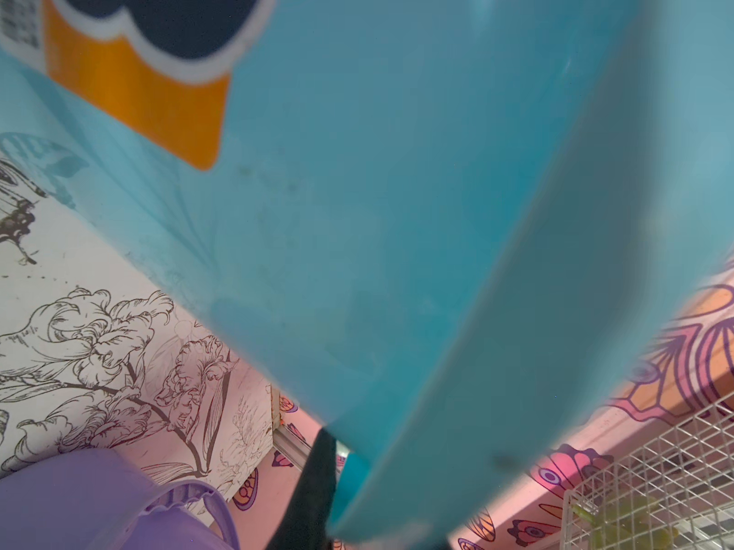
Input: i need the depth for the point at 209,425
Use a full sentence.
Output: The camera's distance to the point at 209,425 comes out to 14.1 inches.
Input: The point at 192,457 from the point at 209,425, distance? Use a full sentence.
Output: The 3D distance between the point at 192,457 and the point at 209,425 comes to 1.5 inches.
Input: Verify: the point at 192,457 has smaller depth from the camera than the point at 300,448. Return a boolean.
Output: true
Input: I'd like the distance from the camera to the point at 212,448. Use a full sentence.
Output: The camera sees the point at 212,448 at a depth of 15.2 inches.
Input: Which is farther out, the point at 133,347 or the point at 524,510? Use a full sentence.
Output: When the point at 133,347 and the point at 524,510 are compared by camera distance, the farther is the point at 524,510.
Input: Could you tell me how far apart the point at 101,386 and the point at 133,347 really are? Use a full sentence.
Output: The real-world distance between the point at 101,386 and the point at 133,347 is approximately 1.2 inches.
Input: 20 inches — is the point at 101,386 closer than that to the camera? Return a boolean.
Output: true
